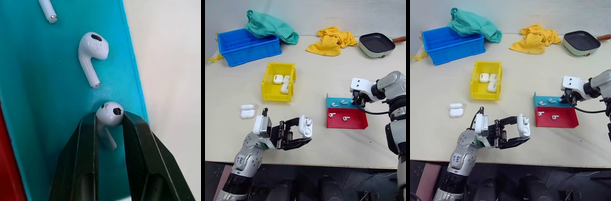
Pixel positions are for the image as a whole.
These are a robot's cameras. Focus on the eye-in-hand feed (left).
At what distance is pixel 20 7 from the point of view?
10.2 centimetres

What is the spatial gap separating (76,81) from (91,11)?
4.7 centimetres

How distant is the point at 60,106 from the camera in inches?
4.24

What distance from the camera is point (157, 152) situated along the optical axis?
64 mm

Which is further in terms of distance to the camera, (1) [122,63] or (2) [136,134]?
(1) [122,63]

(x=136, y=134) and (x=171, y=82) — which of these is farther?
(x=171, y=82)

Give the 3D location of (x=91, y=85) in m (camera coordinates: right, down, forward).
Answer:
(-0.006, -0.009, 0.106)

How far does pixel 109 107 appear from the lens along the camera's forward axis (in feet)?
0.298

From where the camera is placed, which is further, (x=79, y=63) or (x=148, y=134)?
(x=79, y=63)

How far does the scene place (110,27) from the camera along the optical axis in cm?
11.3

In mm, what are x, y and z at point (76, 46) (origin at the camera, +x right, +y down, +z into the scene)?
(-16, -36, 109)

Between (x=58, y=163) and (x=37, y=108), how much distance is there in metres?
0.051

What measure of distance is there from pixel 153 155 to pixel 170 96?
8.0cm

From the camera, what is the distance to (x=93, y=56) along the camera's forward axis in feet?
0.337

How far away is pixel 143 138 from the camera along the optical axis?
6.8 cm

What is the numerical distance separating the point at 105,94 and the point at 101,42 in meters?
0.034

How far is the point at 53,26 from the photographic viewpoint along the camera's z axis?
107 millimetres

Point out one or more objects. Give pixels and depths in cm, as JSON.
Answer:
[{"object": "tray", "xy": [44, 96], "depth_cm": 10.5}, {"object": "earbuds", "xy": [92, 52], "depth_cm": 9.8}]
